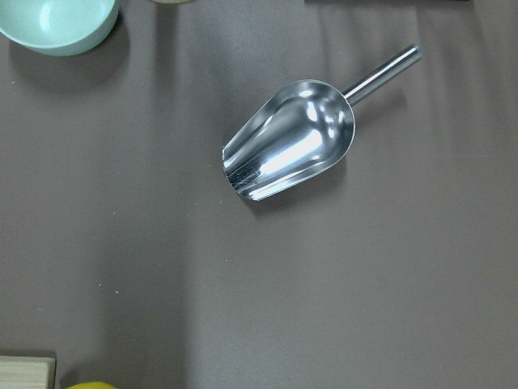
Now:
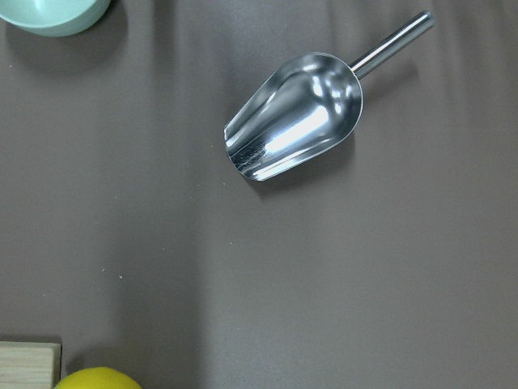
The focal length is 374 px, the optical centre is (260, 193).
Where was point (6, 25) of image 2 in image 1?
[9, 43]
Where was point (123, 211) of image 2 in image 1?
[121, 227]
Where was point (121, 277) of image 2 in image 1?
[117, 292]
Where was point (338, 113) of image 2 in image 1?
[331, 137]
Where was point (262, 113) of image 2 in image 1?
[259, 135]
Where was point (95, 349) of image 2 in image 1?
[90, 364]
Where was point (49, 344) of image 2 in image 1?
[44, 359]
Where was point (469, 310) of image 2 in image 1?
[453, 328]
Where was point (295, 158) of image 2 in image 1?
[290, 179]
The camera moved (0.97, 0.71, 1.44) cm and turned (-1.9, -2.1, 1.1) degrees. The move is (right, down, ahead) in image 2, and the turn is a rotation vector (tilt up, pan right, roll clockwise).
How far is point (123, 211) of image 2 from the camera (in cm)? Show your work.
Same point in image 1: (121, 227)
Lens distortion: small
Without the rotation = (121, 227) rotated by (1.9, 2.1, -1.1) degrees = (137, 217)
Parallax in x = 137 − 123 = 14 px
Pixels from centre = 137 − 260 = -123 px
Depth = (focal length × move right − pixels from centre × move ahead) ÷ parallax = (374 × 0.97 − (-123) × 1.44) ÷ 14 = (362.78 − (-177.12)) ÷ 14 = 539.9 ÷ 14 = 38.6 cm
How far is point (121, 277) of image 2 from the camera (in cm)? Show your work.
Same point in image 1: (117, 292)
Lens distortion: small
Without the rotation = (117, 292) rotated by (1.9, 2.1, -1.1) degrees = (135, 280)
Parallax in x = 135 − 121 = 14 px
Pixels from centre = 135 − 260 = -125 px
Depth = (focal length × move right − pixels from centre × move ahead) ÷ parallax = (374 × 0.97 − (-125) × 1.44) ÷ 14 = (362.78 − (-180)) ÷ 14 = 542.78 ÷ 14 = 38.8 cm
